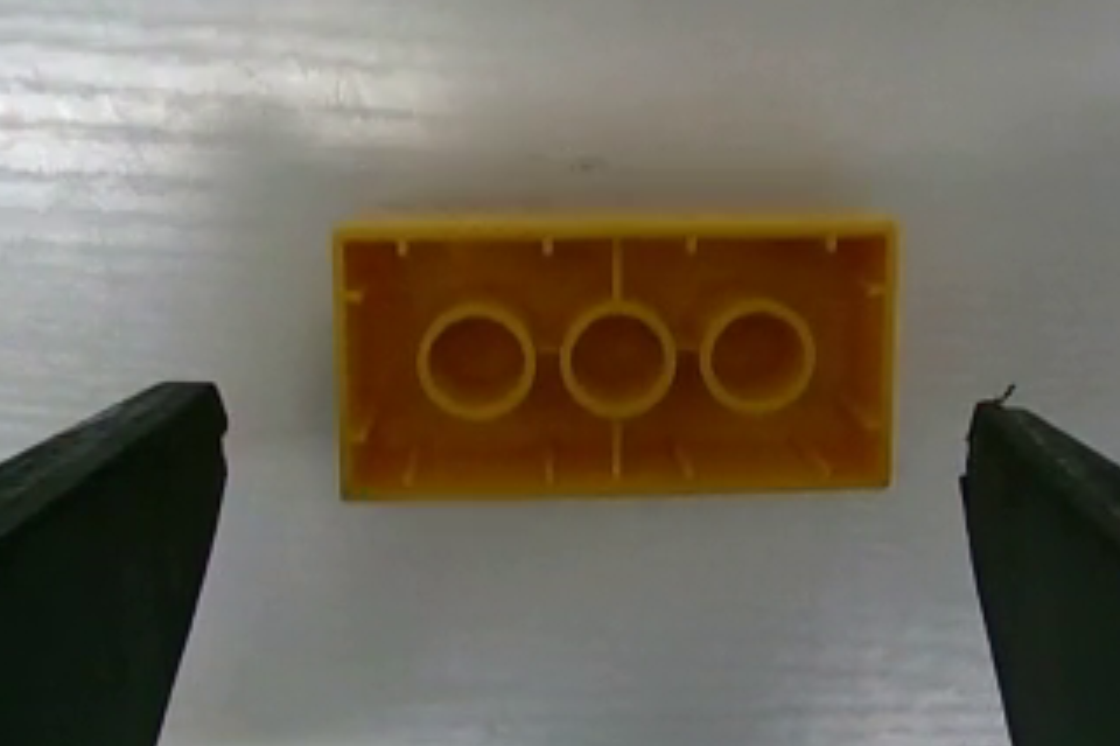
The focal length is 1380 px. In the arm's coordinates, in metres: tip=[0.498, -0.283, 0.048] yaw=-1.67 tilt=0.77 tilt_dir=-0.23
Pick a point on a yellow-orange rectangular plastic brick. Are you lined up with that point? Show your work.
Yellow-orange rectangular plastic brick: pixel (617, 355)
Spot straight below the gripper: (578, 410)
Error right in the image ≈ 0.004 m
Error up in the image ≈ 0.006 m
Image right, in the arm's axes = (cos(yaw), sin(yaw)) = (cos(-1.67), sin(-1.67)) = (-0.099, -0.995)
Image up, in the arm's axes = (-sin(yaw), cos(yaw)) = (0.995, -0.099)
Move = error right · image right + error up · image up = 0.004 · (-0.099, -0.995) + 0.006 · (0.995, -0.099) = (0.006, -0.005) m
New position = tip + move = (0.498, -0.283) + (0.006, -0.005) = (0.504, -0.288) m
Distance to move = √(0.006² + (-0.005)²) = 0.008 m
Lined up (within 0.02 m)? 0.008 < 0.02, so yes
